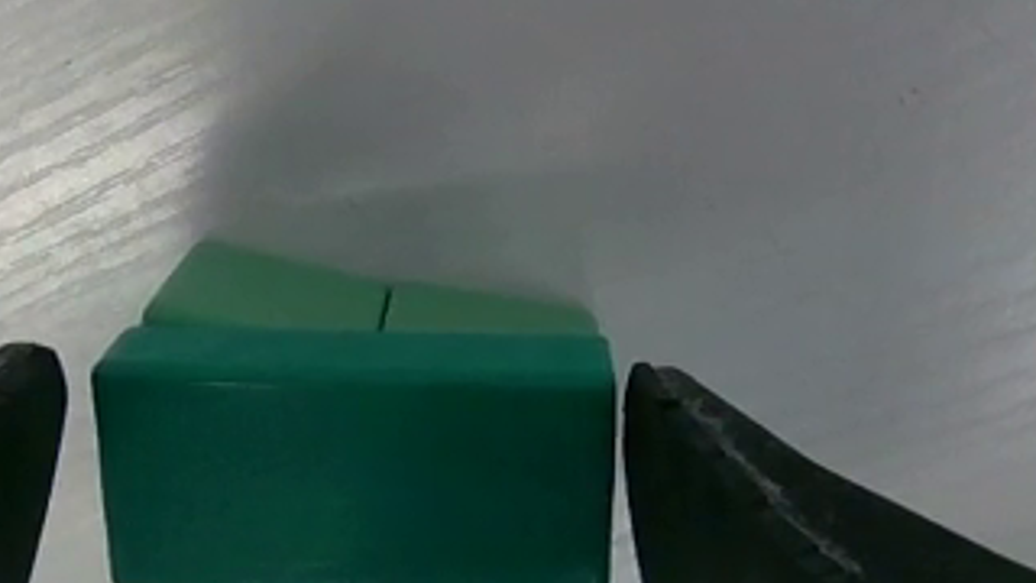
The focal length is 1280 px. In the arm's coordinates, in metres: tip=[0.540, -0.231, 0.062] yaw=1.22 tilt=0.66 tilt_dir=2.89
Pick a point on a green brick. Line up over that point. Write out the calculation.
Green brick: at (425, 309)
Where the gripper would land: (333, 384)
Error right in the image ≈ 0.009 m
Error up in the image ≈ 0.000 m
Image right, in the arm's axes = (cos(yaw), sin(yaw)) = (cos(1.22), sin(1.22)) = (0.344, 0.939)
Image up, in the arm's axes = (-sin(yaw), cos(yaw)) = (-0.939, 0.344)
Move = error right × image right + error up × image up = 0.009 × (0.344, 0.939) + 0.000 × (-0.939, 0.344) = (0.003, 0.008) m
Target = tip + move = (0.540, -0.231) + (0.003, 0.008) = (0.543, -0.223) m
Distance to move = √(0.003² + 0.008²) = 0.009 m
Already lined up (within 0.02 m)? 0.009 < 0.02, so yes
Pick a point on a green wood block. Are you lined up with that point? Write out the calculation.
Green wood block: at (280, 464)
Where the gripper would land: (333, 384)
Error right in the image ≈ -0.005 m
Error up in the image ≈ -0.007 m
Image right, in the arm's axes = (cos(yaw), sin(yaw)) = (cos(1.22), sin(1.22)) = (0.344, 0.939)
Image up, in the arm's axes = (-sin(yaw), cos(yaw)) = (-0.939, 0.344)
Move = error right × image right + error up × image up = -0.005 × (0.344, 0.939) + (-0.007) × (-0.939, 0.344) = (0.005, -0.007) m
Target = tip + move = (0.540, -0.231) + (0.005, -0.007) = (0.545, -0.238) m
Distance to move = √(0.005² + (-0.007)²) = 0.009 m
Lined up (within 0.02 m)? 0.009 < 0.02, so yes
